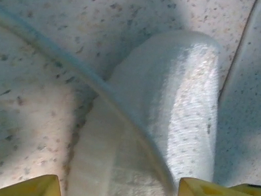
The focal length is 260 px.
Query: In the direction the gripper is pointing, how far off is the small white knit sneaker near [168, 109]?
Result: ~2.2 centimeters
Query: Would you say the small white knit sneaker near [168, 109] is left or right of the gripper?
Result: right
